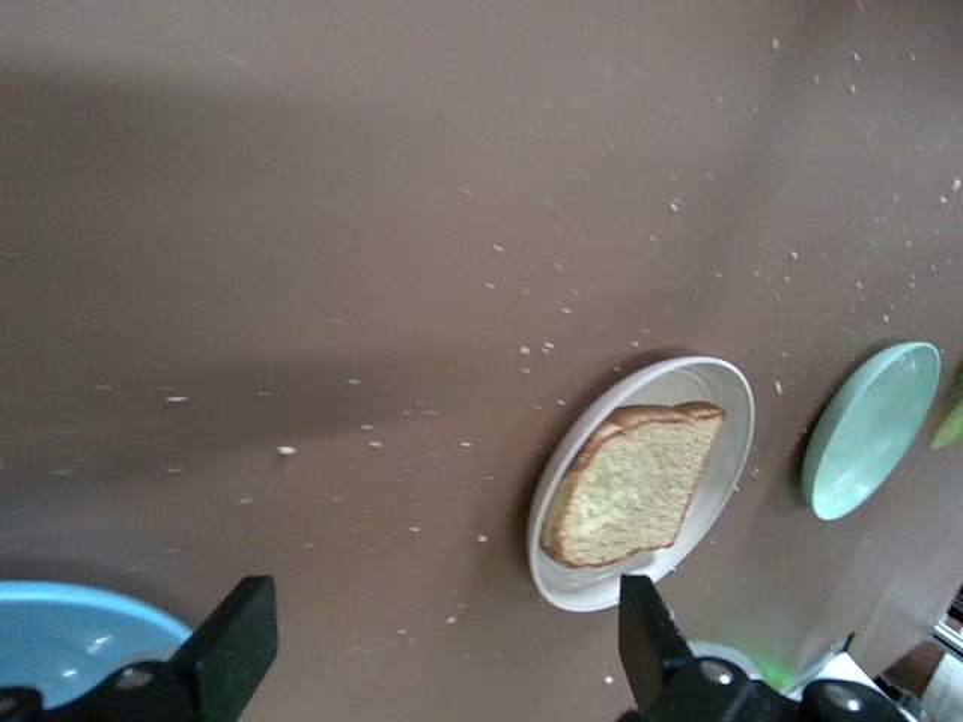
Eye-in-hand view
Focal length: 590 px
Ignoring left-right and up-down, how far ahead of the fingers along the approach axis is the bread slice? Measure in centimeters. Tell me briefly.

Roughly 21 cm.

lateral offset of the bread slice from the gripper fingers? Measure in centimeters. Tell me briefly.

10 cm to the right, roughly.

